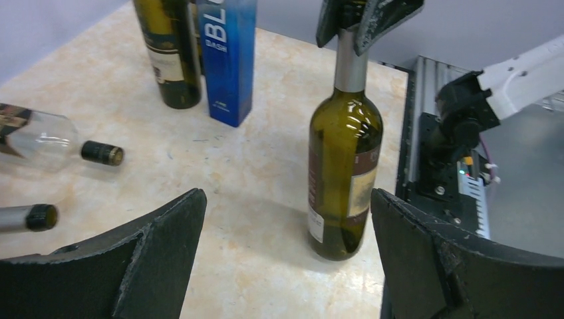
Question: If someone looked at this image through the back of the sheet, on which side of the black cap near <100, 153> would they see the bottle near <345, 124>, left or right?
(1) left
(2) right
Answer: 1

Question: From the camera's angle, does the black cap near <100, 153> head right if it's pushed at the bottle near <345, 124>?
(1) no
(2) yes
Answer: 2

